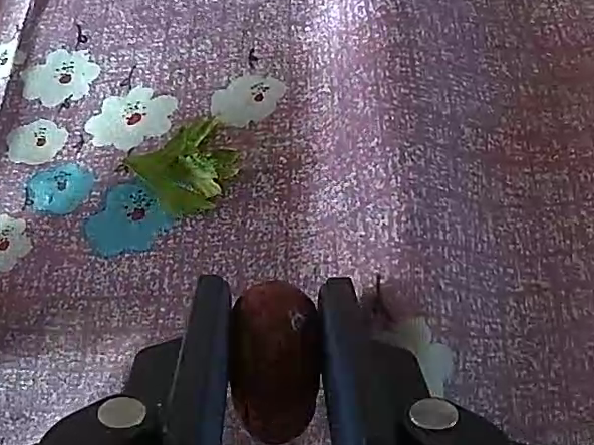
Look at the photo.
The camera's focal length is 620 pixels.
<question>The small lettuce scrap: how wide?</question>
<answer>1 inch</answer>
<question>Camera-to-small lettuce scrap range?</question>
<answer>6 inches</answer>
